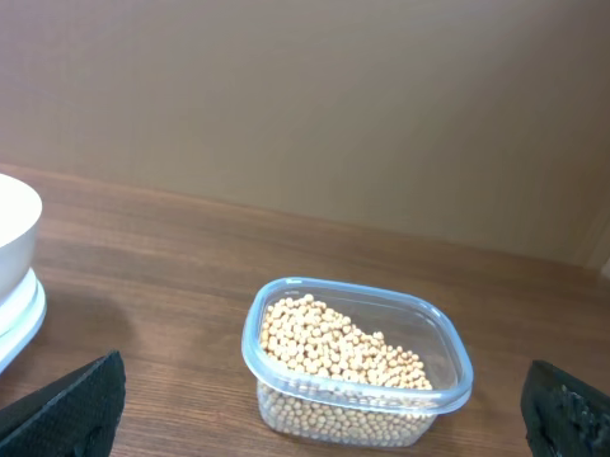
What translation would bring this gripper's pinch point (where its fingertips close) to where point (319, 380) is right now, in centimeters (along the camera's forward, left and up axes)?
(15.3, -0.5, -5.7)

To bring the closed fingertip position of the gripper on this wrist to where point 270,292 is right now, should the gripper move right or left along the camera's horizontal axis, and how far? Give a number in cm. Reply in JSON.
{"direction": "left", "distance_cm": 3.1}

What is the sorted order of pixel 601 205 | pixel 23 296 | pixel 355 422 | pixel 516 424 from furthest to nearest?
pixel 601 205, pixel 516 424, pixel 23 296, pixel 355 422

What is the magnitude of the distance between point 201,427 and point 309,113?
0.42m

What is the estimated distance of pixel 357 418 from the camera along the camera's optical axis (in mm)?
265

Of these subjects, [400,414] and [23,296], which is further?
[23,296]

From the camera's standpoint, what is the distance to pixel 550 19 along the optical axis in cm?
51.1

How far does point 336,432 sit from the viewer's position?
277 mm

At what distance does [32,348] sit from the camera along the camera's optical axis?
324mm

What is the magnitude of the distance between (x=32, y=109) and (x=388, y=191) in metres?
0.51

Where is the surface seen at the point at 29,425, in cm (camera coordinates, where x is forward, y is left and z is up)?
(6.7, 4.4, -3.1)

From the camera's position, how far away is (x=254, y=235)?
0.55 m

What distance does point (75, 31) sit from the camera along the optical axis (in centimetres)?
53.4

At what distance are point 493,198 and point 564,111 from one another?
0.507ft

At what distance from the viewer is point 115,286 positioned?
409 millimetres

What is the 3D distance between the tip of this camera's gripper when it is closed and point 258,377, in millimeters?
172

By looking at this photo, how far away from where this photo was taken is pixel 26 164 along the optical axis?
2.018 ft

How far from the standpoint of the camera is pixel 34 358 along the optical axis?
1.037 ft

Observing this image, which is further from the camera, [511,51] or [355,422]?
[511,51]

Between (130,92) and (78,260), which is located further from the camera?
(130,92)

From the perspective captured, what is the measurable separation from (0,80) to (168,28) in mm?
241

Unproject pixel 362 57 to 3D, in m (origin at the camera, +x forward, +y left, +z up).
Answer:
(0.538, -0.077, 0.225)

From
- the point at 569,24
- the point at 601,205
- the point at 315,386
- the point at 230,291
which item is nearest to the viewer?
the point at 315,386

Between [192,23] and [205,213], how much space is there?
0.25 m

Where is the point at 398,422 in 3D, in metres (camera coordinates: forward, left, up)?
(0.265, -0.061, -0.127)

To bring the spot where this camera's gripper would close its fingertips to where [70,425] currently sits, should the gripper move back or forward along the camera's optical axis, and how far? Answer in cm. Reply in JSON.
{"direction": "back", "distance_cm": 1.8}

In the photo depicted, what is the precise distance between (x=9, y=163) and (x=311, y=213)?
0.45m
